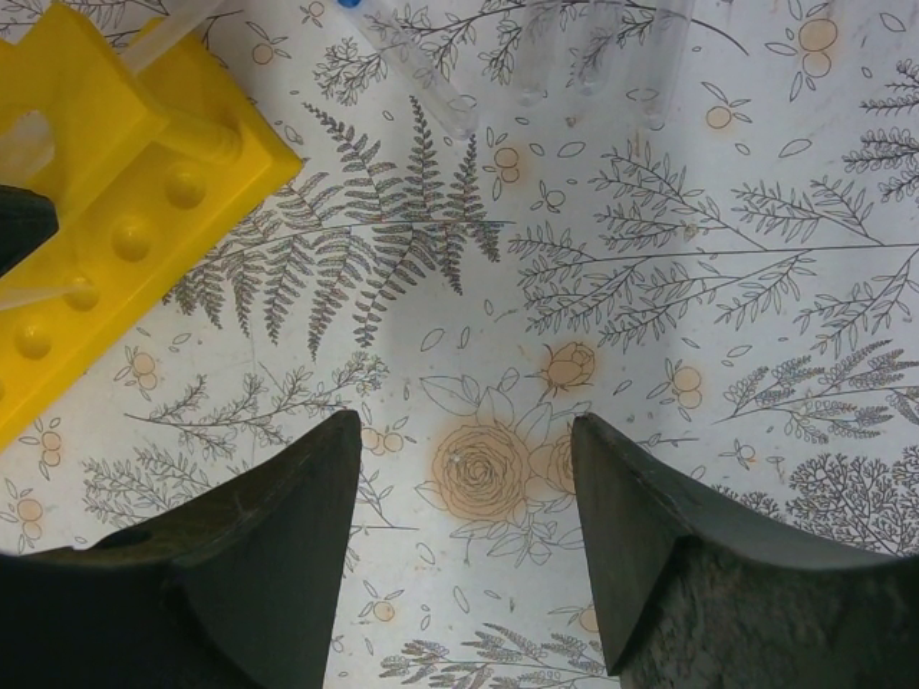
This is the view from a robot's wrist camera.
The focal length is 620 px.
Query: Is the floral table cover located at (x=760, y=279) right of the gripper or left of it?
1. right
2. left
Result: 1.
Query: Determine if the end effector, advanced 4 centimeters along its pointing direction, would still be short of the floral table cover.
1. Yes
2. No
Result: 1.
